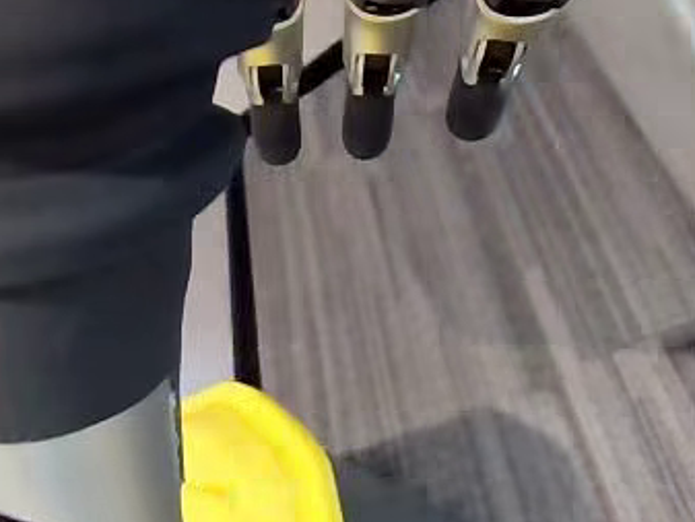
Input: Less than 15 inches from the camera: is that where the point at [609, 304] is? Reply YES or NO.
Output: NO
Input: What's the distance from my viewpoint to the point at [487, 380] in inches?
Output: Around 26.2 inches.
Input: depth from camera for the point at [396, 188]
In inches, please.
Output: That's 33.5 inches.
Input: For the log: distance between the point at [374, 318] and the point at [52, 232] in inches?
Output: Roughly 29.2 inches in a straight line.
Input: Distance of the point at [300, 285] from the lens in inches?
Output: That's 34.2 inches.
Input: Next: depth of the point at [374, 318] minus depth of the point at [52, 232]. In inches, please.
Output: Close to 29.0 inches.
